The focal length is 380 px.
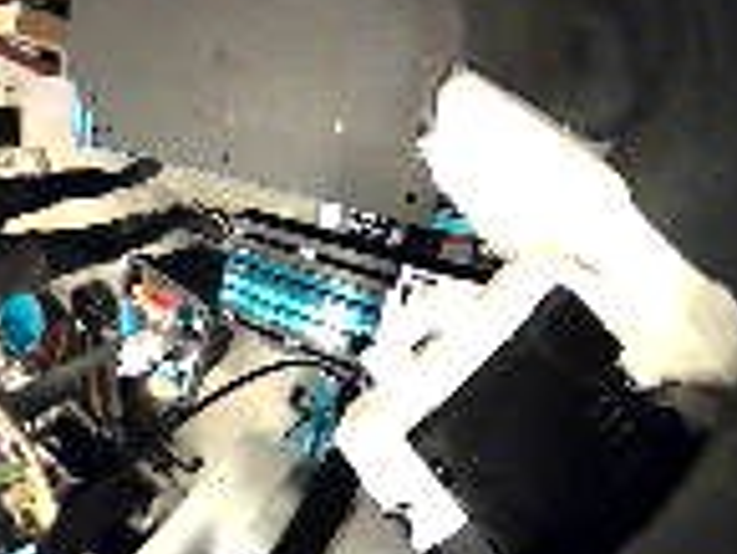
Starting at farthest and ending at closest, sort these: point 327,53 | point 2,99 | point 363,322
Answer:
1. point 2,99
2. point 363,322
3. point 327,53

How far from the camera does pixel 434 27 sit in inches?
11.89

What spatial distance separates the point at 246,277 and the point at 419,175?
32.6cm

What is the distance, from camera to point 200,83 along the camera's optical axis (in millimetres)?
387

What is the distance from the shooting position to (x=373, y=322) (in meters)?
0.549

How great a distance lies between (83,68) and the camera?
0.428 metres

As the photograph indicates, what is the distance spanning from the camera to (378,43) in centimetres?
32.0

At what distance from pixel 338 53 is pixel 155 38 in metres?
0.258

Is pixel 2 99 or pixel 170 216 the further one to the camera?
pixel 2 99

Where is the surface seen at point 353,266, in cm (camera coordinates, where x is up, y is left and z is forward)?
(1.2, 1.9, 52.0)

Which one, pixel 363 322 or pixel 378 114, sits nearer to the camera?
pixel 378 114

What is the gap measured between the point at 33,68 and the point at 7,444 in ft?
6.391

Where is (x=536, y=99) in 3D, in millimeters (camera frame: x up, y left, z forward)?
(134, -146, 305)

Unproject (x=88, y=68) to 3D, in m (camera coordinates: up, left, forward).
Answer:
(0.303, 0.409, 0.426)

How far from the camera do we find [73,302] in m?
2.138

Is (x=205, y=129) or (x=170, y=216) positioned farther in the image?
(x=170, y=216)

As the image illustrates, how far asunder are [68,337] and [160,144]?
2.658m

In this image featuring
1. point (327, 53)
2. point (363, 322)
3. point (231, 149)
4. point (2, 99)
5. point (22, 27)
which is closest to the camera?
point (327, 53)

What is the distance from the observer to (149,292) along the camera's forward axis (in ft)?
4.347

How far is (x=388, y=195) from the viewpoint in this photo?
377 mm

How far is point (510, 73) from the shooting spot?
0.302m

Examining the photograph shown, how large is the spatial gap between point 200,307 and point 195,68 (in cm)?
108.6

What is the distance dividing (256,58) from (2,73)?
3.132m
